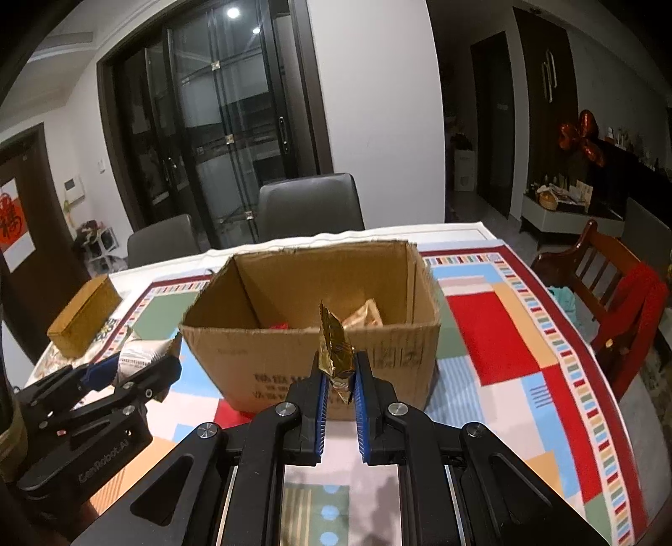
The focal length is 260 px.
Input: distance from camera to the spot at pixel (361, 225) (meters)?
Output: Maybe 0.877 meters.
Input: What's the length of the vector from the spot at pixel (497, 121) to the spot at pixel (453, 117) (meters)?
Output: Best guess: 1.026 meters.
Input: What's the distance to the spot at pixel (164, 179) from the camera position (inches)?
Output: The camera is 54.7 inches from the spot at pixel (164, 179).
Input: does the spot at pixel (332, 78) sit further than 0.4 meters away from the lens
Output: yes
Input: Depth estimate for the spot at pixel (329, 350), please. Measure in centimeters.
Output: About 9.2 centimeters from the camera.
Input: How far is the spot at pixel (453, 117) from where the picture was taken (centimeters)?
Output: Somewhere near 284.2 centimeters.
